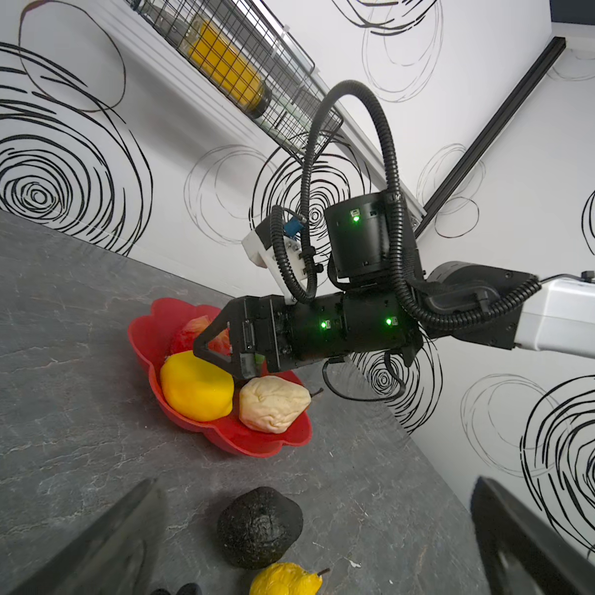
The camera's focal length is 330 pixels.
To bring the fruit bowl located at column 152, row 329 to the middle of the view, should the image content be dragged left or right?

right

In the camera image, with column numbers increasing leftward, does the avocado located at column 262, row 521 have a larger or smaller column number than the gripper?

larger

